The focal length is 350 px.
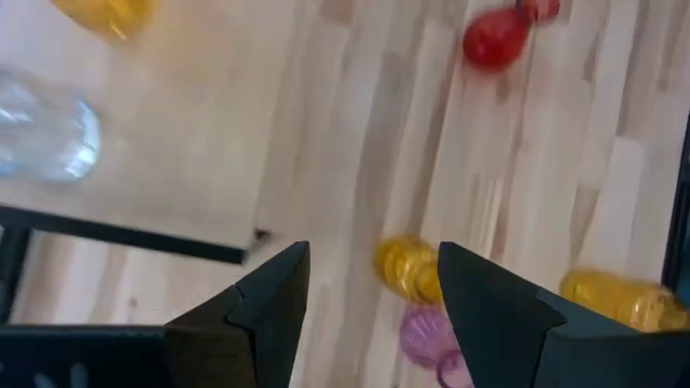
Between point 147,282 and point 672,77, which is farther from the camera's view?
point 672,77

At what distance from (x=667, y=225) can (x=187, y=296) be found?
1.936 feet

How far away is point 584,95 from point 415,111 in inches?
8.68

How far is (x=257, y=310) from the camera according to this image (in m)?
0.063

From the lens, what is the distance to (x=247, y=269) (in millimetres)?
386

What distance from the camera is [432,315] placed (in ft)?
1.270

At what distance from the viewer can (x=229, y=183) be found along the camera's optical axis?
24.2 cm

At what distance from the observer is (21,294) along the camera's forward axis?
357 mm

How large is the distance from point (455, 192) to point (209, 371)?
0.397 meters

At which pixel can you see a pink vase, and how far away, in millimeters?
(425, 334), 347 millimeters

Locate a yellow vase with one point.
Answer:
(408, 268)

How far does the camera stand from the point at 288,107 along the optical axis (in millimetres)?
395

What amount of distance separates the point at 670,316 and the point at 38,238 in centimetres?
62.7

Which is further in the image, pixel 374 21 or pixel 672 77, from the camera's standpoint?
pixel 672 77

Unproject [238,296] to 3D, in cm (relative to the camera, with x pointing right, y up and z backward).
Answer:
(-2.1, -2.0, -6.9)

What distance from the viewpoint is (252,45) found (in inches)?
9.71

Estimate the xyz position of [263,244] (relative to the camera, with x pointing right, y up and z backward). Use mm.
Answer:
(-93, -52, -388)

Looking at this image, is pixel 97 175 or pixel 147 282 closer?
pixel 97 175

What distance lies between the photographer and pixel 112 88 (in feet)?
0.771
